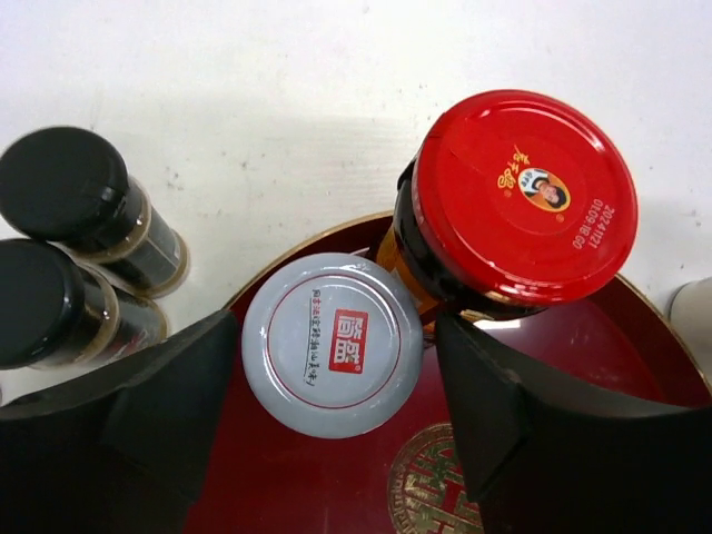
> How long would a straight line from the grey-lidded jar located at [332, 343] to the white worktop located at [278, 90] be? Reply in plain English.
Roughly 197 millimeters in a straight line.
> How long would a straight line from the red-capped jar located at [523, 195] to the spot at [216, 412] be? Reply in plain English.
Roughly 110 millimeters in a straight line.
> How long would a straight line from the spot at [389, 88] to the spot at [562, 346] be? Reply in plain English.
Roughly 195 millimeters in a straight line.
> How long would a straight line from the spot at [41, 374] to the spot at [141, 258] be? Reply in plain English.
Roughly 97 millimeters in a straight line.
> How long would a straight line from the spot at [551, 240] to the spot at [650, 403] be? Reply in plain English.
Roughly 55 millimeters in a straight line.
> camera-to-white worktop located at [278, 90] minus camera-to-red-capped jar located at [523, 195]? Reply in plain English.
By about 156 millimeters.
